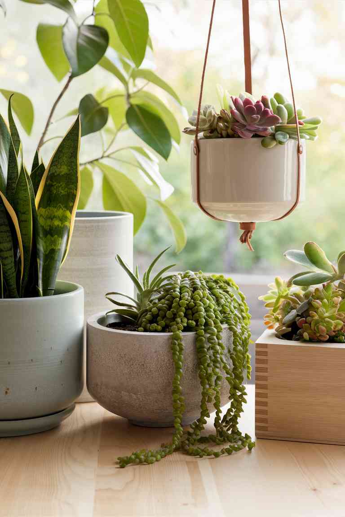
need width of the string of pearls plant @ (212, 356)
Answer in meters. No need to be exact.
0.19

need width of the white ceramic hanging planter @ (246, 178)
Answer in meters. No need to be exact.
0.14

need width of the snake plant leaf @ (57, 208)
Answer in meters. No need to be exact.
0.06

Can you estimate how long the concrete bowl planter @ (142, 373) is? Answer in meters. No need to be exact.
0.20

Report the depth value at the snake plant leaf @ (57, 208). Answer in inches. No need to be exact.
49

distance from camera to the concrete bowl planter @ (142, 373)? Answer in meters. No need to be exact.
1.17

